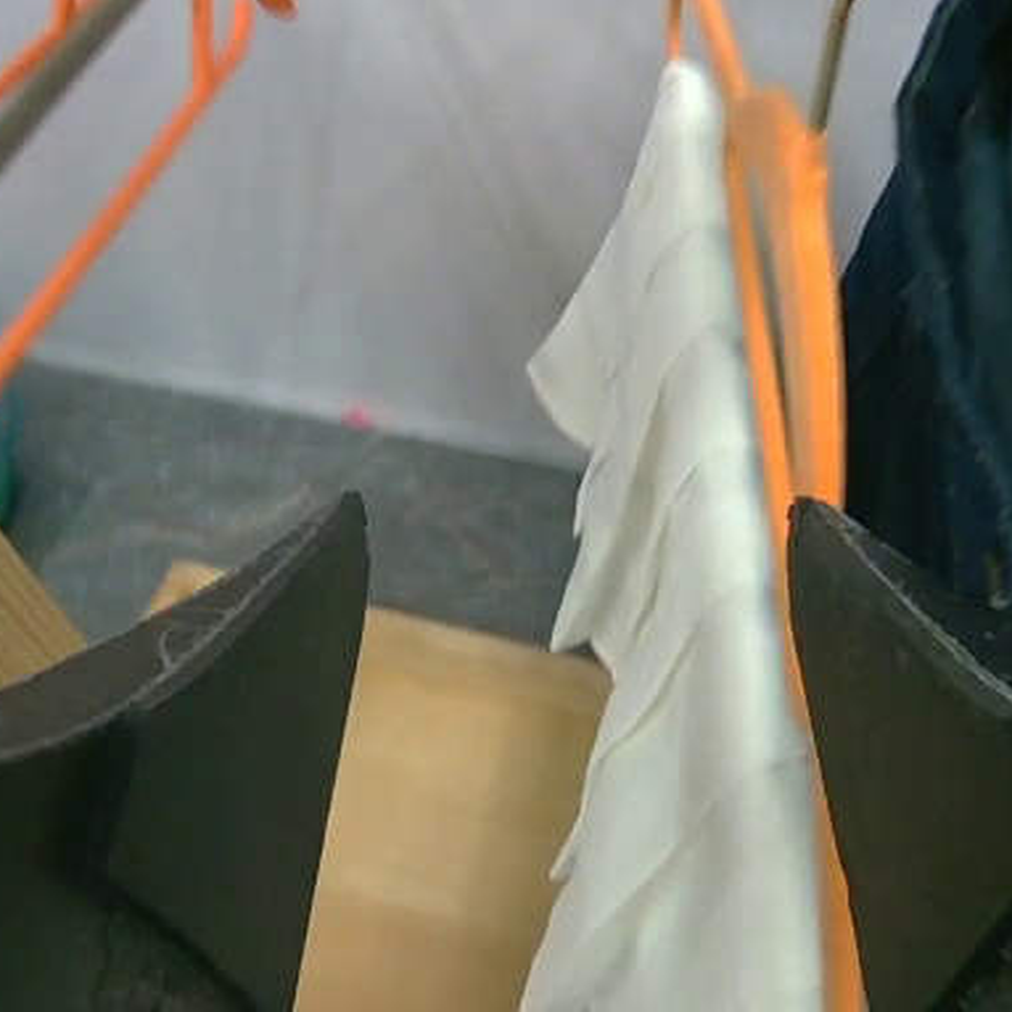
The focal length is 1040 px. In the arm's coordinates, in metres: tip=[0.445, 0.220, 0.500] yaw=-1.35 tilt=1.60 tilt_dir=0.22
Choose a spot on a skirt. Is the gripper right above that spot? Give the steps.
Skirt: at (675, 801)
Where the gripper would land: (596, 924)
Offset right in the image ≈ 0.022 m
Offset up in the image ≈ 0.014 m
Image right, in the arm's axes = (cos(yaw), sin(yaw)) = (cos(-1.35), sin(-1.35)) = (0.219, -0.976)
Image up, in the arm's axes = (-sin(yaw), cos(yaw)) = (0.976, 0.219)
Move = offset right × image right + offset up × image up = 0.022 × (0.219, -0.976) + 0.014 × (0.976, 0.219) = (0.018, -0.018) m
Target = tip + move = (0.445, 0.220) + (0.018, -0.018) = (0.463, 0.202) m
Length of the move = √(0.018² + (-0.018)²) = 0.025 m
Lined up (within 0.02 m)? 0.025 ≥ 0.02, so no
